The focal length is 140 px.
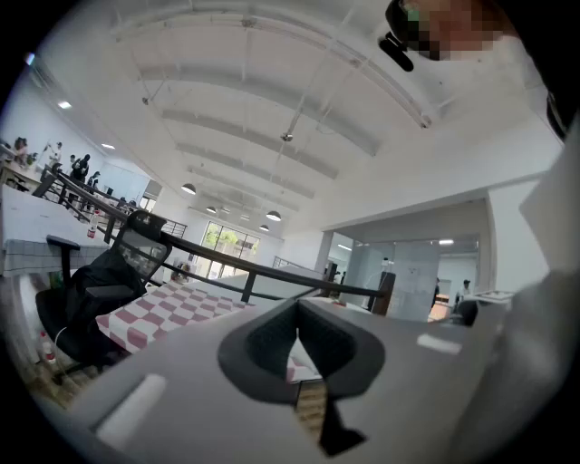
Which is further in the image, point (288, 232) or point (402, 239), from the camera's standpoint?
point (288, 232)

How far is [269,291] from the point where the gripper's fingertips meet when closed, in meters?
2.68

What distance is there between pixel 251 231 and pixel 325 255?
3616 millimetres

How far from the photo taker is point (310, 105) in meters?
1.91

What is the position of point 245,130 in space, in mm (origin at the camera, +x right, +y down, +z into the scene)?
(-1213, -2613, 2912)

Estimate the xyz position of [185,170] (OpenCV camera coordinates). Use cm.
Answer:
(-452.4, -260.0, 461.8)

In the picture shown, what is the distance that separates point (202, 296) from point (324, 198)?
4076 millimetres

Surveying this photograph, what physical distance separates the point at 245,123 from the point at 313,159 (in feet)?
6.49

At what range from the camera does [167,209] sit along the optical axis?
14.585ft

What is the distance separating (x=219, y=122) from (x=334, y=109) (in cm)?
290.5

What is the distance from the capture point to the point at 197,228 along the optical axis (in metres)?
5.62

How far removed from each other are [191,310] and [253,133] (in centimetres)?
392.0

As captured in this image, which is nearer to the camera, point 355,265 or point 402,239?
point 402,239

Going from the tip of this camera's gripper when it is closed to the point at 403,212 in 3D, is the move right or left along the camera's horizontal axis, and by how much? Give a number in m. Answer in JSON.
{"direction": "right", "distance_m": 1.634}

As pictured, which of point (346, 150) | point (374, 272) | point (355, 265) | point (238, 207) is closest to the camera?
point (346, 150)

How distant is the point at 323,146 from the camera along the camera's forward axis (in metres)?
2.90

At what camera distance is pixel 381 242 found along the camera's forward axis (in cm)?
398.2

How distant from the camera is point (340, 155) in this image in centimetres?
299.7

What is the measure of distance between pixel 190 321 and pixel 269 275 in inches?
25.94

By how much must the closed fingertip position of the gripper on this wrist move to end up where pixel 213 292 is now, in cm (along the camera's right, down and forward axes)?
(-126.5, 89.7, 178.5)

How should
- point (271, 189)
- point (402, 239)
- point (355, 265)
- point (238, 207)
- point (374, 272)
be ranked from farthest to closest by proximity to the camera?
1. point (238, 207)
2. point (271, 189)
3. point (355, 265)
4. point (374, 272)
5. point (402, 239)

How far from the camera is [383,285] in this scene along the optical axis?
1.56m

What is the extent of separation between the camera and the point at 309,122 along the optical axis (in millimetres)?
2355

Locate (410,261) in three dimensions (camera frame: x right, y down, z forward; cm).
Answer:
(308.6, 76.7, 292.6)

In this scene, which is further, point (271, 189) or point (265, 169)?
point (271, 189)

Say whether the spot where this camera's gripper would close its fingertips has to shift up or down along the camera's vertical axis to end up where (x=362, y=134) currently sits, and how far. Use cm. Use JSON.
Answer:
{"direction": "up", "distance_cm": 201.0}

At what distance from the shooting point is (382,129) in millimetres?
1914
